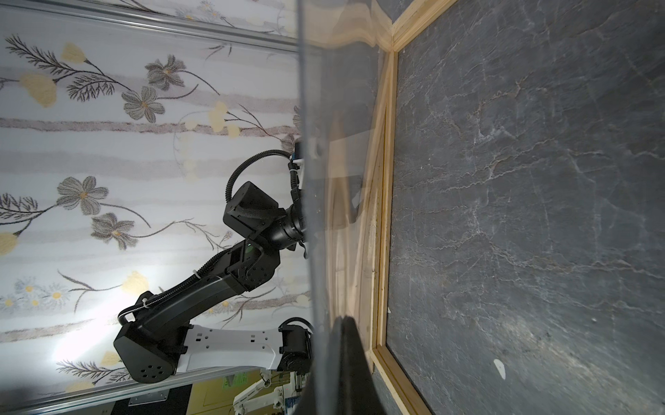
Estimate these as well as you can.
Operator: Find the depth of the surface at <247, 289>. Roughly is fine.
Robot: 41 centimeters
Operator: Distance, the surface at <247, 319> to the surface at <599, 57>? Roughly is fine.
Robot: 99 centimeters
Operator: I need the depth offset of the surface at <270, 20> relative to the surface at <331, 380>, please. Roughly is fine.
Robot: 59 centimeters
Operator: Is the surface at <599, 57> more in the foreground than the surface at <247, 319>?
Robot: yes
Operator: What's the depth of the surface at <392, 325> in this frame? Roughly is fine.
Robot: 34 centimeters
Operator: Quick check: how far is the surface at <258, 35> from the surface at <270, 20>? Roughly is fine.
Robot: 8 centimeters
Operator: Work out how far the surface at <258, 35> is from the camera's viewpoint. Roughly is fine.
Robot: 71 centimeters
